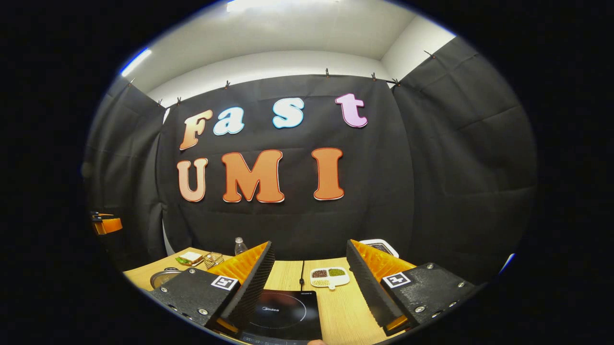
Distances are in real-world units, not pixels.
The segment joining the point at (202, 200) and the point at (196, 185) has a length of 4.6 inches.
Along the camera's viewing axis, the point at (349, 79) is 36.3 inches out.
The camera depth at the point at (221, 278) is 2.4 inches.
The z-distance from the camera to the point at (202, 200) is 31.1 inches.
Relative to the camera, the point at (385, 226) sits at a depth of 30.7 inches.
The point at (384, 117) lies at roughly 34.4 inches from the camera.
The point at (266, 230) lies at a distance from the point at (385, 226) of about 27.0 inches.
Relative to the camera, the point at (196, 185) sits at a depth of 31.4 inches.
